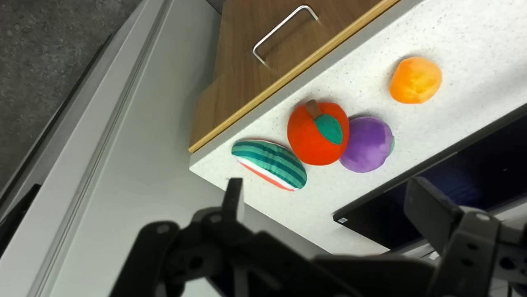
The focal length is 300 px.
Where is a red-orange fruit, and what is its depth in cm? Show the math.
Pixel: (316, 142)
Edges: (318, 102), (318, 165)
Size in pixels = 165 - 102 = 63 px
True size ≈ 7.8 cm
Depth = focal length × true size / size in pixels = 300 × 7.8 / 63 = 37.1 cm
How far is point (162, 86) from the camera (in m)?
0.630
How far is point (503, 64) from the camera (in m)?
0.362
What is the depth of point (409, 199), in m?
0.156
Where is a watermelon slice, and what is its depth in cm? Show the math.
Pixel: (270, 164)
Edges: (238, 140), (305, 183)
Size in pixels = √((305 - 238)² + (183 - 140)²) = 80 px
True size ≈ 12.1 cm
Depth = focal length × true size / size in pixels = 300 × 12.1 / 80 = 45.4 cm
